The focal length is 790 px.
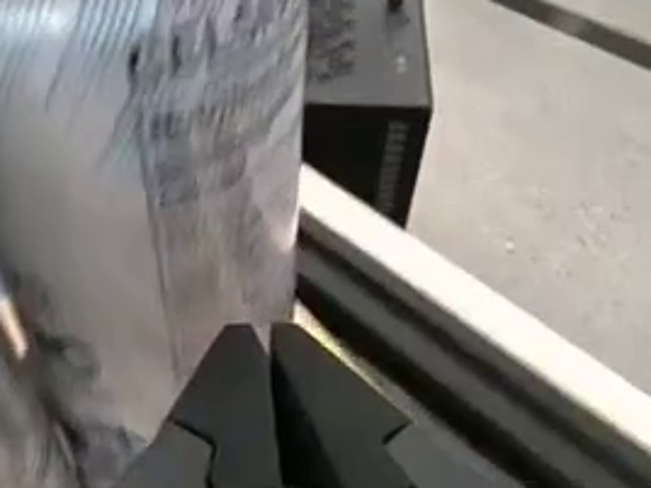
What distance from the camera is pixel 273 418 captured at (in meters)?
0.078

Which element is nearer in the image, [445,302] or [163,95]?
[163,95]

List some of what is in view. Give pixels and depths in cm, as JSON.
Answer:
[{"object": "cans", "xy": [112, 100], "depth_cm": 8.7}]

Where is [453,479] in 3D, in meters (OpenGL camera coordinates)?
(0.010, -0.019, -0.067)

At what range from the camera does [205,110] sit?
3.73 inches

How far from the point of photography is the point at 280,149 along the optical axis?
11.6cm

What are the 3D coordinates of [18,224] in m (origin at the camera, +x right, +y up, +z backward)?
(-0.041, 0.003, -0.100)

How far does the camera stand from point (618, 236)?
53.25 inches

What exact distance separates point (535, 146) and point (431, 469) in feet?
4.767

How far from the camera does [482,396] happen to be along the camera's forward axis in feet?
0.696

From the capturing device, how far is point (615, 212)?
1.385 meters

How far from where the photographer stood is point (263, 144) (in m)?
0.109

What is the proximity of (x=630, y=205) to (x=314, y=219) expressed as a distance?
4.127ft

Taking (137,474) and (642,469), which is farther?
(642,469)

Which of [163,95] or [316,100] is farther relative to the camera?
[316,100]

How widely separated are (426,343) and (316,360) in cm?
13.2

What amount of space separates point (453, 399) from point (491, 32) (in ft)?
5.063

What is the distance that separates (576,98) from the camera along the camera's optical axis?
1.551m
